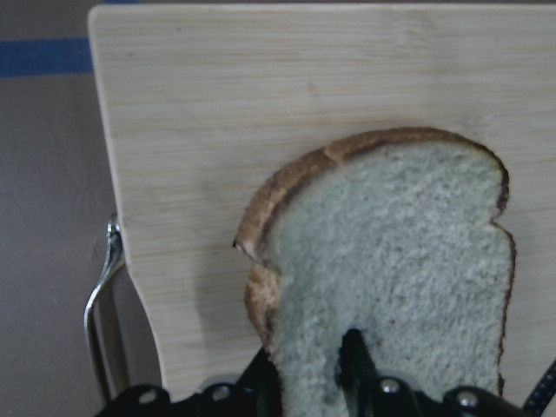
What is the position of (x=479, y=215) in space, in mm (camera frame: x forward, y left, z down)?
(134, -66, 3)

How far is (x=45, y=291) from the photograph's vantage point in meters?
0.14

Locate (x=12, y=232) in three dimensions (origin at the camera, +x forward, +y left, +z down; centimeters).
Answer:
(13.4, 9.0, 0.9)

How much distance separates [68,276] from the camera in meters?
0.14

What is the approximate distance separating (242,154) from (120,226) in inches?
1.78

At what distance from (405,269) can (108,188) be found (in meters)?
0.10

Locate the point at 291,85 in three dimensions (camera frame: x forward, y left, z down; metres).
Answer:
(0.124, -0.003, -0.037)

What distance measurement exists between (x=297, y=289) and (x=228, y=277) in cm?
3.0

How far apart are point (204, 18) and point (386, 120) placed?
65 mm

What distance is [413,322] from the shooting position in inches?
5.46

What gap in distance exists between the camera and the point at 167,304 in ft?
0.45

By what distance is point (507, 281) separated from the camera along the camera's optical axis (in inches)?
5.65

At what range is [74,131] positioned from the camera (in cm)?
12.8

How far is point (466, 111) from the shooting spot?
0.14m

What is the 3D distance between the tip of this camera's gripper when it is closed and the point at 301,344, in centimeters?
4.0

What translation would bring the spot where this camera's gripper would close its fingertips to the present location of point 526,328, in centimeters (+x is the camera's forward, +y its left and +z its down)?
(2.0, -9.8, -0.5)

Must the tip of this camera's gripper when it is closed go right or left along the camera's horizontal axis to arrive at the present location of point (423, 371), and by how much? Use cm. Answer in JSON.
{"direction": "right", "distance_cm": 4.0}

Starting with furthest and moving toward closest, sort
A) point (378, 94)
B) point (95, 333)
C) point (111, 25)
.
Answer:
point (95, 333)
point (378, 94)
point (111, 25)

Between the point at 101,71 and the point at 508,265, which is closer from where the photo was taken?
the point at 101,71

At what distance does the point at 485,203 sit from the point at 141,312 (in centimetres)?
12.9

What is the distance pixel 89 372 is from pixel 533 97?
0.642 feet

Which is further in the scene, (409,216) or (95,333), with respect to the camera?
(95,333)

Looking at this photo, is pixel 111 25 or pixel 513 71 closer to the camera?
pixel 111 25

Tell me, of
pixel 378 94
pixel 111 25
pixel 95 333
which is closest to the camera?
pixel 111 25

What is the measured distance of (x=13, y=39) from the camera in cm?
11.6

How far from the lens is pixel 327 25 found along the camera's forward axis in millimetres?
121

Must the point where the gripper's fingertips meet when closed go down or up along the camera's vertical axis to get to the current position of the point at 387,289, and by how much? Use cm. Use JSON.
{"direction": "up", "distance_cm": 3.2}
